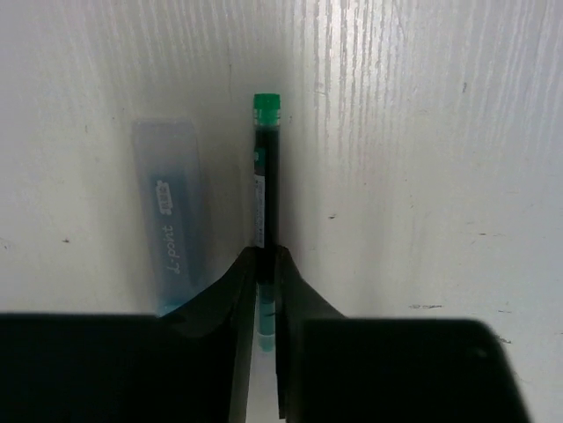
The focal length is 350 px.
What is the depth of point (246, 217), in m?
0.14
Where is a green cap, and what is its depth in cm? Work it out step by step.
Pixel: (266, 103)
Edge pixels: (266, 93), (266, 125)
Size in pixels = 125 - 93 = 32 px
True size ~ 1.1 cm
Depth = focal length * true size / size in pixels = 350 * 1.1 / 32 = 12.0 cm
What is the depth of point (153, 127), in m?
0.13
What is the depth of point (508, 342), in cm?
17.1
